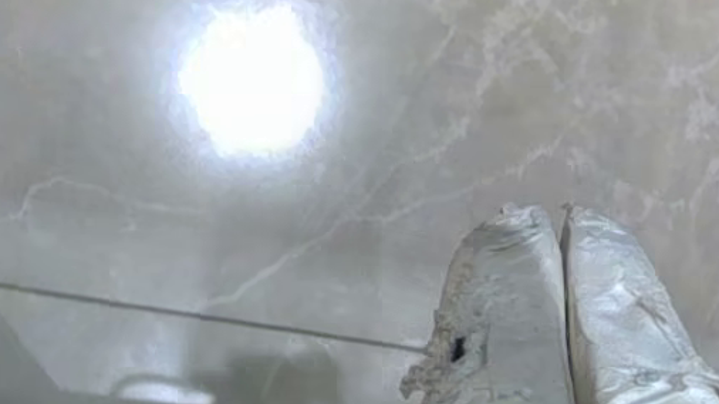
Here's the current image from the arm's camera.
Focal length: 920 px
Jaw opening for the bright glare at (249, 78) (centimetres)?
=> 9.1 cm.
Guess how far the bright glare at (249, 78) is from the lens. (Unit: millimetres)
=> 616 mm.
